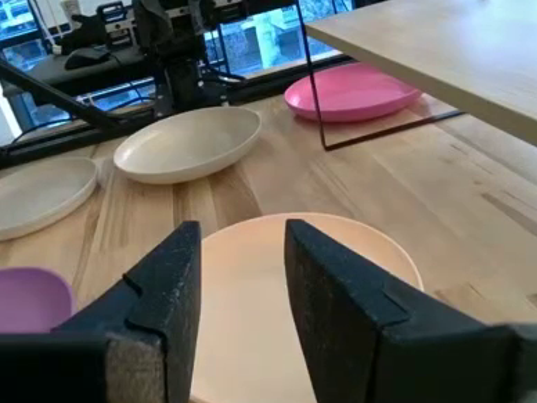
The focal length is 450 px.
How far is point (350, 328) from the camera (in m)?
0.069
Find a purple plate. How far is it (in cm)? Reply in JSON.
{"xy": [14, 299], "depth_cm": 40.3}
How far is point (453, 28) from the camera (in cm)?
32.2
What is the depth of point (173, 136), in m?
0.666
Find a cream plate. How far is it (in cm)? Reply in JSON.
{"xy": [188, 146], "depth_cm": 63.7}
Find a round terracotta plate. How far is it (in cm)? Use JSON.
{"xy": [251, 370], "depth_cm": 28.0}
